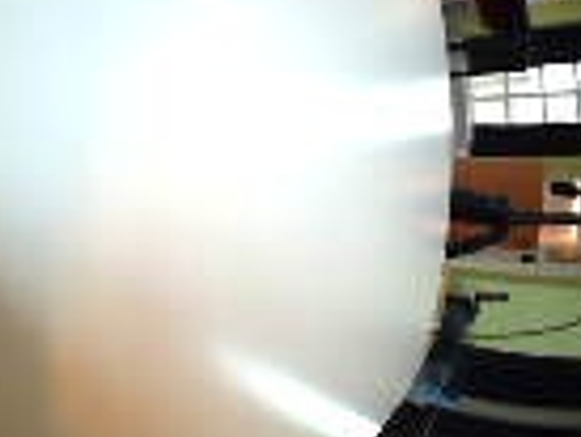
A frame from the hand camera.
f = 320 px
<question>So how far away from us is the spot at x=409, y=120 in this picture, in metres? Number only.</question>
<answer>0.310</answer>
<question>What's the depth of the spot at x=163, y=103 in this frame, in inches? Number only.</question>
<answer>3.8</answer>
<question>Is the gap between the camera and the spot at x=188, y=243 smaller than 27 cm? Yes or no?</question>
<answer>yes</answer>
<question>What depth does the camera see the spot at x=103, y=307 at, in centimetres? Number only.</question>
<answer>9.0</answer>
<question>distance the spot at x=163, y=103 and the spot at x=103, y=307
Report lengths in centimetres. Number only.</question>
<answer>7.1</answer>
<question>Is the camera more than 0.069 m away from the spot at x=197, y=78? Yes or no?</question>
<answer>yes</answer>
